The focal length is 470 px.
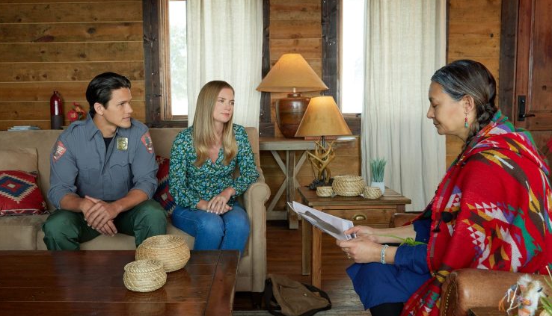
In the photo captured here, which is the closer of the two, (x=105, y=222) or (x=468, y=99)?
(x=468, y=99)

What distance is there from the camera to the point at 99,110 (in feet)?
7.54

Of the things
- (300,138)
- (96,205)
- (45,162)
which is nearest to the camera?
(96,205)

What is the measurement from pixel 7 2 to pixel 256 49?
7.45 ft

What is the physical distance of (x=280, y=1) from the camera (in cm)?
416

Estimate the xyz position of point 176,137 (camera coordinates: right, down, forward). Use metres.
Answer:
(-0.50, -0.10, 2.39)

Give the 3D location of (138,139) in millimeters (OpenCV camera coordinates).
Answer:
(-696, -94, 2380)

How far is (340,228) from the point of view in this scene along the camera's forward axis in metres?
1.54

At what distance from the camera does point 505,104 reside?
13.9 feet

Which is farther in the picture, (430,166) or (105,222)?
(430,166)

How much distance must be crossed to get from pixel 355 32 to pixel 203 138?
2.42 meters

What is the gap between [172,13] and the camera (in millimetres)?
4292

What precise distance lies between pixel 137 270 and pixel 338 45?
10.8 feet

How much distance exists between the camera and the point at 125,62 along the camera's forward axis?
13.8 feet

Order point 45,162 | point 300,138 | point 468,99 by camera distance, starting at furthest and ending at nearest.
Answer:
point 300,138 > point 45,162 > point 468,99

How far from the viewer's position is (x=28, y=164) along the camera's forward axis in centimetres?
256

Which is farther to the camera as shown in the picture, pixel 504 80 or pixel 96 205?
pixel 504 80

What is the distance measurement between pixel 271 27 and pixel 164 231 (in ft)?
8.33

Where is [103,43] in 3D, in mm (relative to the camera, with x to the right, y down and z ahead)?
(-1537, -1020, 4206)

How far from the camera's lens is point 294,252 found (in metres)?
3.22

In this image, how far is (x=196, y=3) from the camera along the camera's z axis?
4.06m

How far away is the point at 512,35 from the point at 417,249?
11.8 ft

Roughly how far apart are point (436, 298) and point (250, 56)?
324 cm
